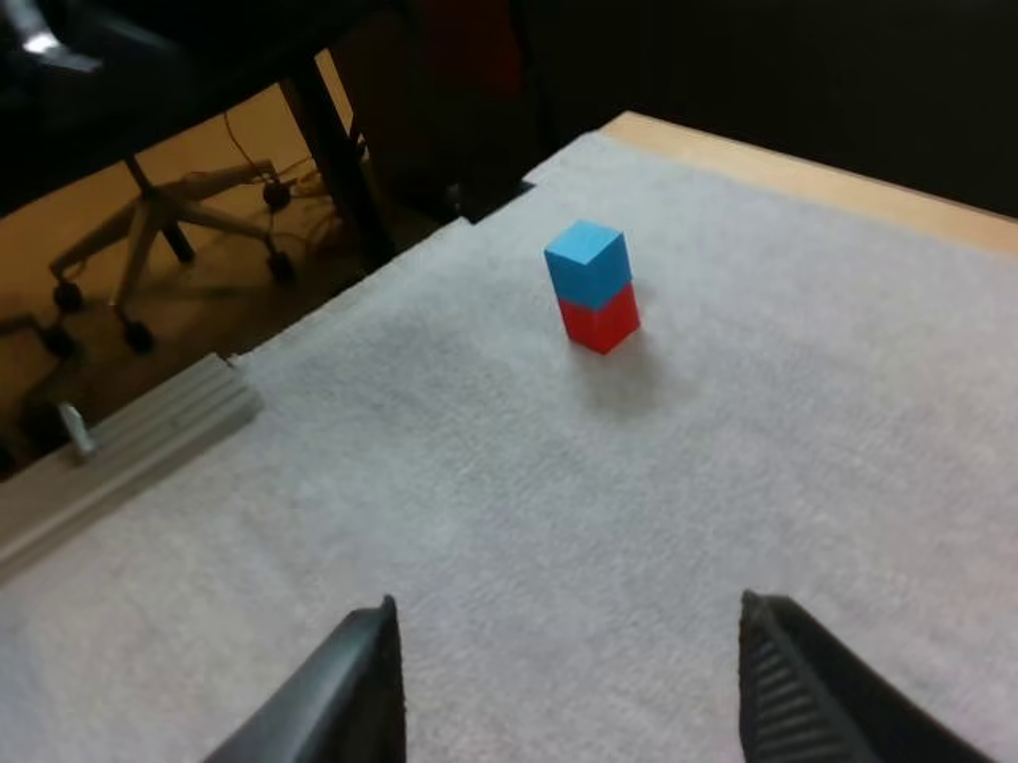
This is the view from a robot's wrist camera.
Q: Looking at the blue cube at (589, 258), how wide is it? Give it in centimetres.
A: That'd be about 5.2cm.
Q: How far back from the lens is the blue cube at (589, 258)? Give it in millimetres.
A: It's roughly 624mm from the lens.
